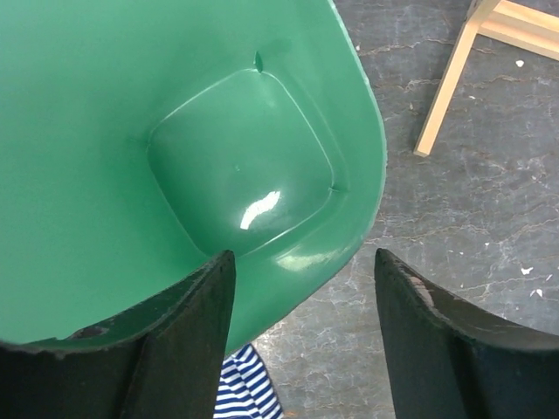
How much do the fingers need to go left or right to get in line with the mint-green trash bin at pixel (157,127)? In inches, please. 5.3 inches left
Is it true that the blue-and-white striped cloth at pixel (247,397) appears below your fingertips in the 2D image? Yes
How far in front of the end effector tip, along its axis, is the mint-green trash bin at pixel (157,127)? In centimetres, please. 19.5 centimetres
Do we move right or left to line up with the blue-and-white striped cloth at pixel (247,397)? Left
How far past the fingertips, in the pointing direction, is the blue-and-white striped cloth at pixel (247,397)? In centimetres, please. 1.8 centimetres
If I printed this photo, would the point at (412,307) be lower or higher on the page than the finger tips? Lower
